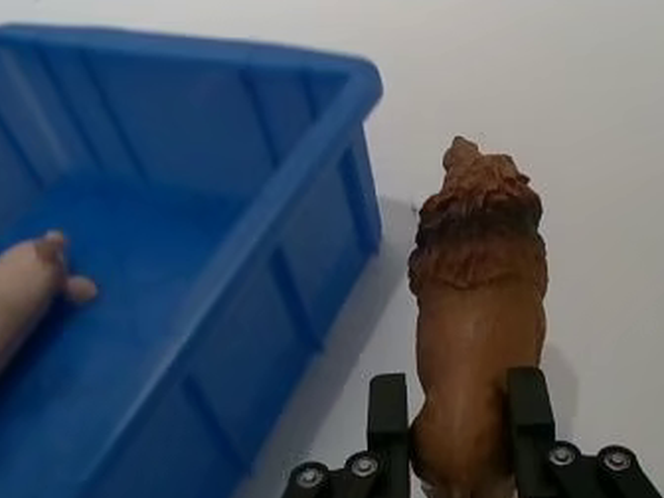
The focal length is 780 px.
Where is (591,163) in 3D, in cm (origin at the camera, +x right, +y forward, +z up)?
(10.6, 30.6, 3.5)

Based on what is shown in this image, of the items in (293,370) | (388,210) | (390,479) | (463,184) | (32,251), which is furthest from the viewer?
(388,210)

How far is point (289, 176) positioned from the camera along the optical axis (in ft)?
0.740

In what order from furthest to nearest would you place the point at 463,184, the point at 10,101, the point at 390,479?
the point at 10,101 → the point at 463,184 → the point at 390,479

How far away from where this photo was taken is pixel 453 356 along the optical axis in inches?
6.76

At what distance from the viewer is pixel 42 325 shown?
300mm

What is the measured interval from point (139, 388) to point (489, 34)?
277 mm

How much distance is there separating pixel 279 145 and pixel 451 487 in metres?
0.167

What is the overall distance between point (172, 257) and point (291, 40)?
16.2cm

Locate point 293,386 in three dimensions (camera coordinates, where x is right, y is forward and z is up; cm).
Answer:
(-1.2, 25.8, -4.4)

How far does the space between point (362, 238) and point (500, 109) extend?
0.104 meters

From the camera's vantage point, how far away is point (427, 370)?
17.4 cm

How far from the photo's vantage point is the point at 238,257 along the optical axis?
0.677ft

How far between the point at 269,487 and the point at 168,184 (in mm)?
149

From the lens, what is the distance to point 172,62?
11.46 inches

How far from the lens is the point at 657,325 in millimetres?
248

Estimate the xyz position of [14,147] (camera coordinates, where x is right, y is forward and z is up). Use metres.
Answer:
(-0.130, 0.338, 0.043)

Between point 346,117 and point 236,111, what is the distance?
0.067m

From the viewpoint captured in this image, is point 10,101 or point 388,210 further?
point 10,101

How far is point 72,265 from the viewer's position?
318mm

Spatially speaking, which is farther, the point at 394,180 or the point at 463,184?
the point at 394,180

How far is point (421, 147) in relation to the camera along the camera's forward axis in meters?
0.335

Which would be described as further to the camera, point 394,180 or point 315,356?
point 394,180
